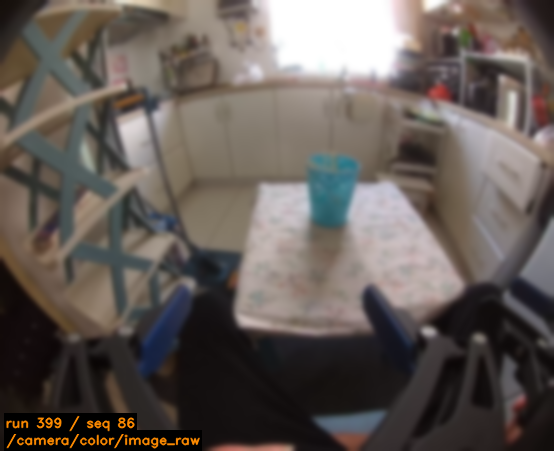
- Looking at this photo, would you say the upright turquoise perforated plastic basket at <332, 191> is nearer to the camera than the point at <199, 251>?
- yes
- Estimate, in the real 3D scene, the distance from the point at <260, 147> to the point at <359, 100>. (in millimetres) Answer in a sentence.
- From the point at <260, 147> to the point at <359, 100> it is 777 mm.
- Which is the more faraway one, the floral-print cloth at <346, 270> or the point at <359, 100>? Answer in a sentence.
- Between the floral-print cloth at <346, 270> and the point at <359, 100>, the one lying at greater depth is the point at <359, 100>.
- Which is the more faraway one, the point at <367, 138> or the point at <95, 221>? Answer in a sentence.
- Comparing the point at <367, 138> with the point at <95, 221>, the object at greater depth is the point at <367, 138>.
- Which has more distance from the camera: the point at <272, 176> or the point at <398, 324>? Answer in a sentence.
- In terms of distance to the camera, between the point at <398, 324> and the point at <272, 176> the larger belongs to the point at <272, 176>.
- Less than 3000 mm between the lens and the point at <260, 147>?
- yes
